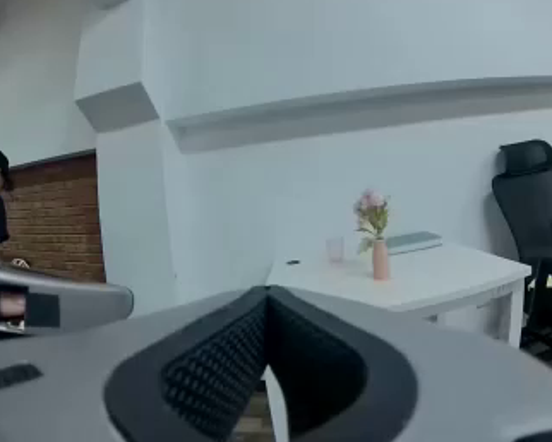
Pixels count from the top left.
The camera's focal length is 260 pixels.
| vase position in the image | column 379, row 264 |
